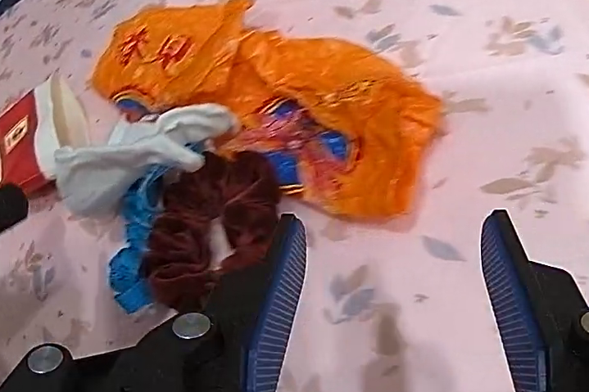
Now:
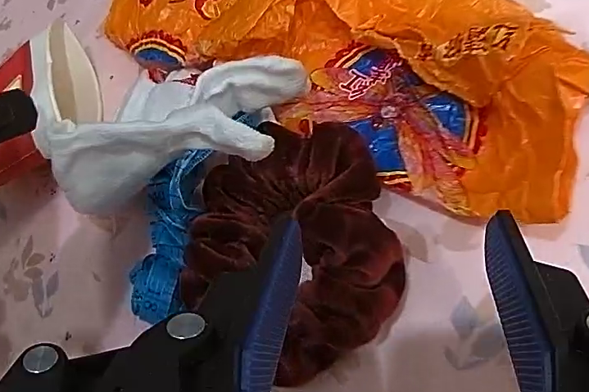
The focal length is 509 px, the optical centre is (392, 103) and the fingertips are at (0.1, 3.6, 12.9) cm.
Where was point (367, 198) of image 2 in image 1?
[270, 201]
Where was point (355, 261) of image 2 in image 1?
[258, 241]
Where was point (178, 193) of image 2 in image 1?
[144, 198]
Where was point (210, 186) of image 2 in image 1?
[167, 194]
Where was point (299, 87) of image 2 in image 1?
[228, 126]
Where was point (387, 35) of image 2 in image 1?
[294, 88]
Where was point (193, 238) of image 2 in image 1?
[153, 229]
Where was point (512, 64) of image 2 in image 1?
[369, 106]
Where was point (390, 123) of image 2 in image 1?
[294, 152]
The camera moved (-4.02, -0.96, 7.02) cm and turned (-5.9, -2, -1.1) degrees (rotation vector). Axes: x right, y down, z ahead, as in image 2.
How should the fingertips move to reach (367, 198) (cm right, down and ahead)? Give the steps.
Same point in image 1: (270, 201)
Lens distortion: small
With the camera's turn undone = (270, 201) rotated by (5.9, 2, 1.1) degrees = (289, 145)
Disparity in x = 289 − 367 = -78 px
Pixels from centre = 289 − 392 = -103 px
Depth = (focal length × move right − pixels from centre × move ahead) ÷ disparity = (509 × (-4.02) − (-103) × 7.02) ÷ (-78) = (-2046.18 − (-723.06)) ÷ (-78) = -1323.12 ÷ (-78) = 17.0 cm
Right of the camera = (x − centre x) × depth ÷ focal length = (367 − 392) × 17.0 ÷ 509 = -0.8 cm
Down from the camera = (y − centre y) × depth ÷ focal length = (198 − 103) × 17.0 ÷ 509 = 3.2 cm
Offset = (right, down, depth) − fingertips = (-0.8, 3.2, 17.0) − (0.1, 3.6, 12.9) = (-0.9, -0.4, 4.1) cm
Between the fingers? no
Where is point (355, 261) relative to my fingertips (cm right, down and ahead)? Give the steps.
Same point in image 1: (258, 241)
Lens distortion: too large to triangulate
Depth ≈ 14.5 cm
Right of the camera ≈ -1.1 cm
Down from the camera ≈ 4.7 cm
Offset = (right, down, depth) − fingertips = (-1.1, 4.7, 14.5) − (0.1, 3.6, 12.9) = (-1.2, 1.1, 1.6) cm
Between the fingers? maybe
